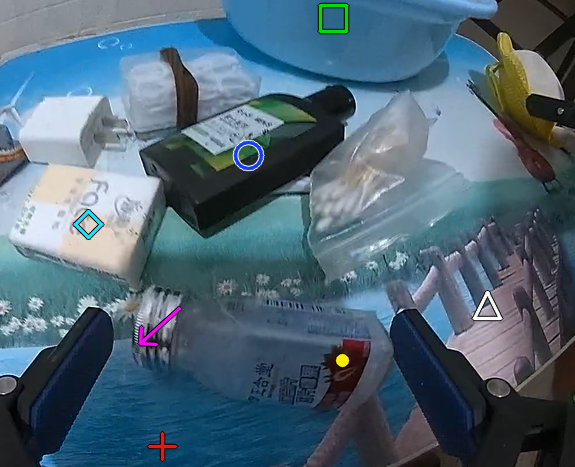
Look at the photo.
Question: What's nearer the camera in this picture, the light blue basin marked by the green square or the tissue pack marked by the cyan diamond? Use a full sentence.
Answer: Depth-wise, of the light blue basin marked by the green square and the tissue pack marked by the cyan diamond, the nearer is the tissue pack.

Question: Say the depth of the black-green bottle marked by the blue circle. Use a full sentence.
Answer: The black-green bottle marked by the blue circle sits 14.8 cm from the camera.

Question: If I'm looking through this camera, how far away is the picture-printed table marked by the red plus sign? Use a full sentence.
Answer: Relative to the camera, the picture-printed table marked by the red plus sign sits at a depth of 10.6 cm.

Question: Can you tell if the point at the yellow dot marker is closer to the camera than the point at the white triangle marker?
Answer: Yep.

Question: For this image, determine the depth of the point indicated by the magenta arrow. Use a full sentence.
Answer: The point indicated by the magenta arrow appears at a camera distance of 10.1 cm.

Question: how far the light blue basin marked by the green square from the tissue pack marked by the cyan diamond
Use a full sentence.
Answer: Measured in 3D, the distance from the light blue basin marked by the green square to the tissue pack marked by the cyan diamond is 17.6 cm.

